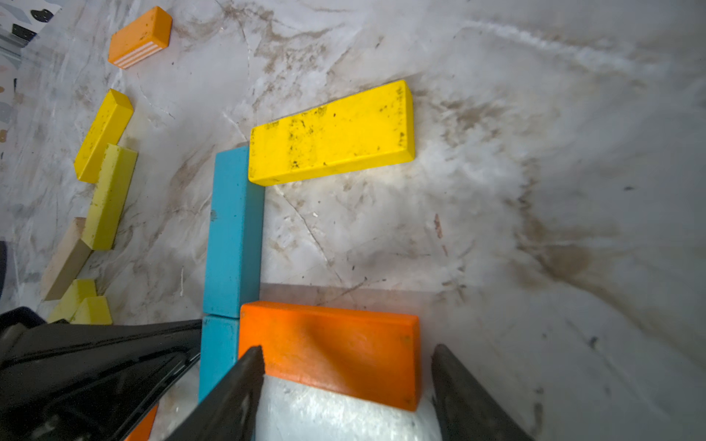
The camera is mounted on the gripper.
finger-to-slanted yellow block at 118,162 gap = 25.9 cm
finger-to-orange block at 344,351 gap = 0.6 cm
